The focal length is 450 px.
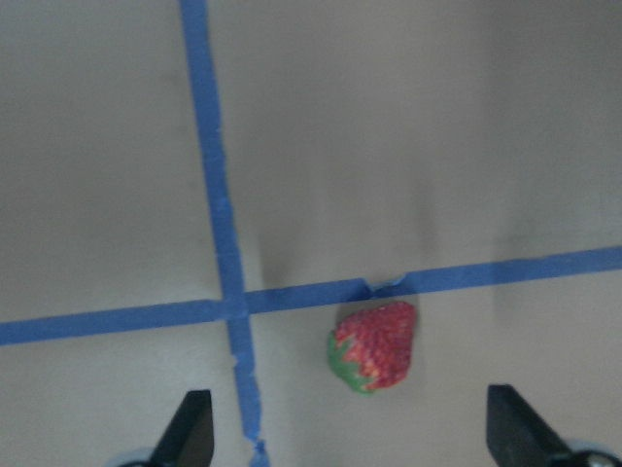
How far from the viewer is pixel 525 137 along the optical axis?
177mm

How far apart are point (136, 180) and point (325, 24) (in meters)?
0.09

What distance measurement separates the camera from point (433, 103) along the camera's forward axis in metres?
0.17

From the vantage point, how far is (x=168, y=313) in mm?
188

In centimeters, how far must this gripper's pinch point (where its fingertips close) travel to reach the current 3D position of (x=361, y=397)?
4.1

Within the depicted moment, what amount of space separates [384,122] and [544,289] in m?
0.10

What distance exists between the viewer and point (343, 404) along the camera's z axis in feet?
0.65

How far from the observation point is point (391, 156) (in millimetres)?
178

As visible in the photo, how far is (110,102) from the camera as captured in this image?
172 millimetres

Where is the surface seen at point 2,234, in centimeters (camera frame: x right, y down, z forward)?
(-12.5, 0.0, 18.1)

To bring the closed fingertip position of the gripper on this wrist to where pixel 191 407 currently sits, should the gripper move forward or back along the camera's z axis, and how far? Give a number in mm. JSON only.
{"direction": "back", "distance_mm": 28}

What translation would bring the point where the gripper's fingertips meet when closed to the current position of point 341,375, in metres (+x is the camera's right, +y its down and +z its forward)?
(-0.001, -0.005, 0.010)

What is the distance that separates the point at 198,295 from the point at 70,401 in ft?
0.25

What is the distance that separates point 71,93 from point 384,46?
120 mm

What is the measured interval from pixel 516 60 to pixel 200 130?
124 mm

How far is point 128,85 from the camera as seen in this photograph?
171mm

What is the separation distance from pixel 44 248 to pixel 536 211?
7.88 inches

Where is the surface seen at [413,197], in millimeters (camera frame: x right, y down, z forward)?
(41, -15, 181)

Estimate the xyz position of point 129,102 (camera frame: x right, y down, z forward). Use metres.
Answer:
(-0.070, -0.051, 0.172)

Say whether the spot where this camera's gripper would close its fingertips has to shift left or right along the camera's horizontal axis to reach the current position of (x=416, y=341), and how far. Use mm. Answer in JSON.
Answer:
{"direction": "right", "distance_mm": 32}

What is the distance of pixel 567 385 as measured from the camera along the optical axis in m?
0.20

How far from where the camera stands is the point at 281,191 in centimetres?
18.0
